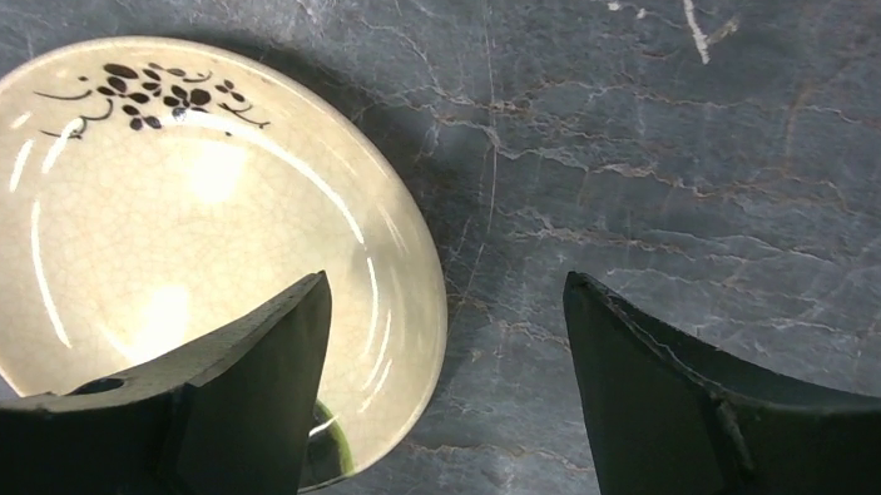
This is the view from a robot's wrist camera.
If the jaws kept going straight ahead, would they pass within 2 inches of the cream plate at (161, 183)?
1) No 2) Yes
1

Quick check: fingertips to the cream plate, along the approach axis, how far?
1) 1.6 inches 2) 1.2 inches
2

